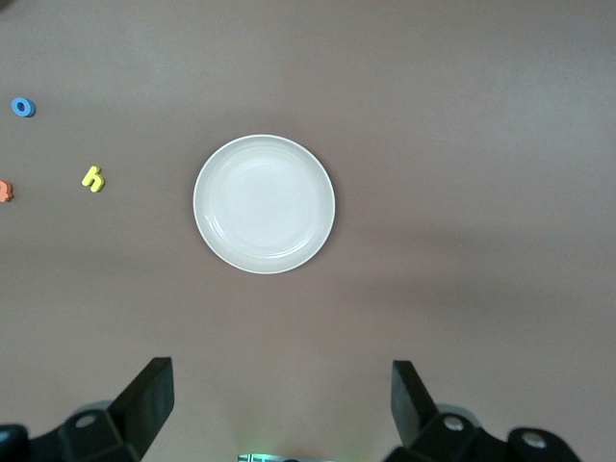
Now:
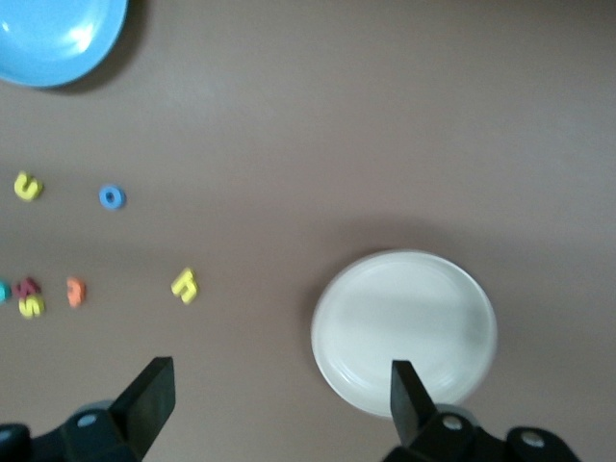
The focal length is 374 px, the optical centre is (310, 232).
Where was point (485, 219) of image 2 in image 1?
[322, 108]
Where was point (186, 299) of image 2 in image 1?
[94, 190]
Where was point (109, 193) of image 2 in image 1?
[20, 104]
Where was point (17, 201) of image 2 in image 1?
out of view
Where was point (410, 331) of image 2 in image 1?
[274, 205]
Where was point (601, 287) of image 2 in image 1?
[419, 159]
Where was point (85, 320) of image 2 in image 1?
[15, 214]
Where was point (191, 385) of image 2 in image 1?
[108, 264]
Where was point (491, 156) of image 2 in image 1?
[320, 55]
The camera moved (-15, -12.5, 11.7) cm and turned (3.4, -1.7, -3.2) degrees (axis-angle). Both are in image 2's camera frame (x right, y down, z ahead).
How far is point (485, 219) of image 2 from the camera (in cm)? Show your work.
Match in image 1: (322, 108)
Lens distortion: small
With the camera's turn undone = (322, 108) rotated by (-3.4, 1.7, 3.2) degrees = (339, 133)
Parallax in x = 339 - 485 = -146 px
Pixels from centre = 339 - 310 = 29 px
Depth = (focal length * move right - pixels from centre * move ahead) / parallax = (374 * (-15) - 29 * 11.7) / (-146) = (-5610 - 339.3) / (-146) = -5949.3 / (-146) = 40.7 cm
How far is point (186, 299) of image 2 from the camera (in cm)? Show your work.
Match in image 1: (94, 190)
Lens distortion: small
With the camera's turn undone = (94, 190) rotated by (-3.4, 1.7, 3.2) degrees = (112, 201)
Parallax in y = 201 - 299 = -98 px
Pixels from centre = 201 - 232 = -31 px
Depth = (focal length * move down - pixels from centre * move ahead) / parallax = (374 * (-12.5) - (-31) * 11.7) / (-98) = (-4675 - (-362.7)) / (-98) = -4312.3 / (-98) = 44.0 cm
